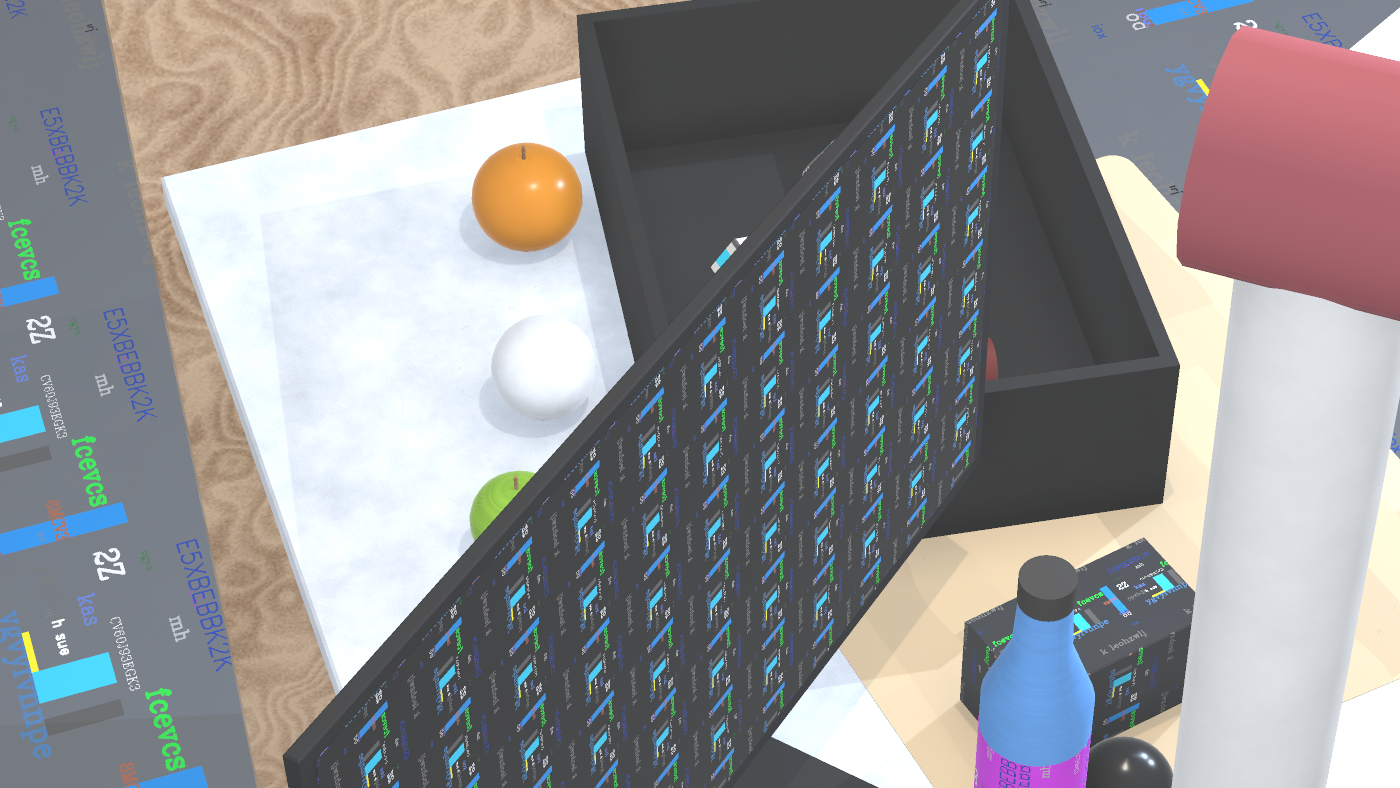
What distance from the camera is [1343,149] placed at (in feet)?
3.369

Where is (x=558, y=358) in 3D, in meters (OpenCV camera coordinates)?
(-0.088, -0.022, 1.932)

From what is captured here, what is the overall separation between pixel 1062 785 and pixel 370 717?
51.4 cm

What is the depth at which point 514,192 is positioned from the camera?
204.1 centimetres

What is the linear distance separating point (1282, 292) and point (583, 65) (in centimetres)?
105.8

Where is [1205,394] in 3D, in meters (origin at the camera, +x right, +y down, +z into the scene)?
(0.323, 0.000, 1.981)

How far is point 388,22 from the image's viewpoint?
7.213 feet

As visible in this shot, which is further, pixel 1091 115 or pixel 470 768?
pixel 1091 115

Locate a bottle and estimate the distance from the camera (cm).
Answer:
[1037,690], 160.0 cm

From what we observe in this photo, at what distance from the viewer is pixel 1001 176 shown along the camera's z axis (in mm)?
2129

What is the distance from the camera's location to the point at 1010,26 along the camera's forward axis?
6.894 ft

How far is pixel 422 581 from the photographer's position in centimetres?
188.3

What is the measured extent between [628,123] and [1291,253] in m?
1.131

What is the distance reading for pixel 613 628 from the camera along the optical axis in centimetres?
144.0

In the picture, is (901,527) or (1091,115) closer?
(901,527)

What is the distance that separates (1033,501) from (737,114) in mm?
406

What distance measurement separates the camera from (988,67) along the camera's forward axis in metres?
1.594

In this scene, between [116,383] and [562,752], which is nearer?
[562,752]
